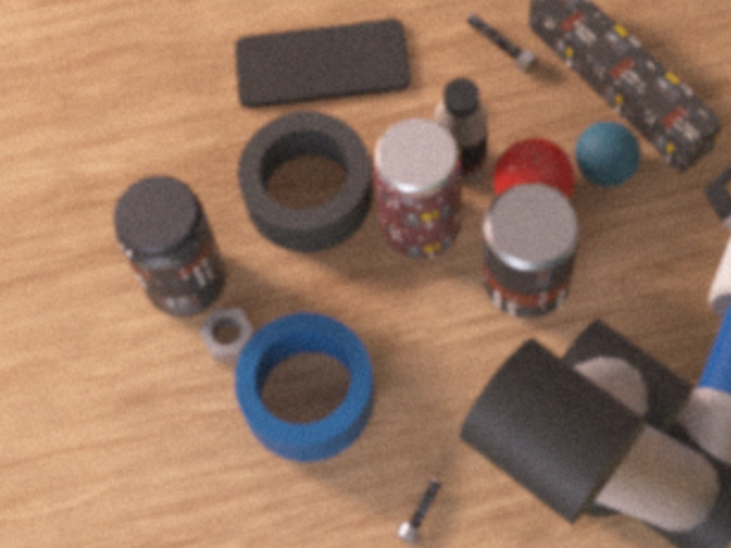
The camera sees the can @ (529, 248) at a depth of 105.4 centimeters.
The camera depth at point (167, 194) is 106.4 centimeters.
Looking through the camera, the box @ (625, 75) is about 118.0 centimeters away.
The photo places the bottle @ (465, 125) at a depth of 111.2 centimeters.
